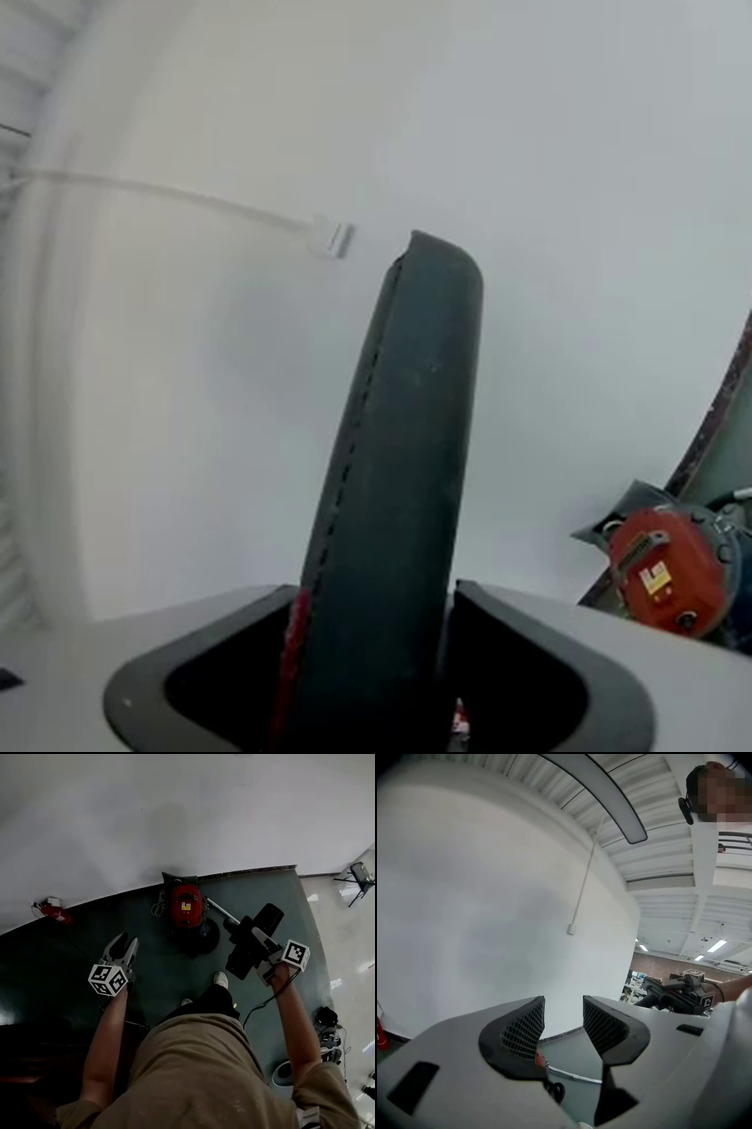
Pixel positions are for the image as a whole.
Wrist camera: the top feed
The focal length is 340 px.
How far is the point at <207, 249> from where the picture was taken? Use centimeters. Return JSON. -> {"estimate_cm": 86.8}
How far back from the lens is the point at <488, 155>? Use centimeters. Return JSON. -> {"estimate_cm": 77.2}
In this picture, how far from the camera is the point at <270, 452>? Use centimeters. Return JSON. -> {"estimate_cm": 96.7}
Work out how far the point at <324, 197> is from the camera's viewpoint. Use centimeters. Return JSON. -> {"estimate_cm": 82.3}
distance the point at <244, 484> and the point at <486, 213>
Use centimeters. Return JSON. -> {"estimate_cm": 102.4}
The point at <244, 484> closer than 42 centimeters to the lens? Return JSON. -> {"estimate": false}
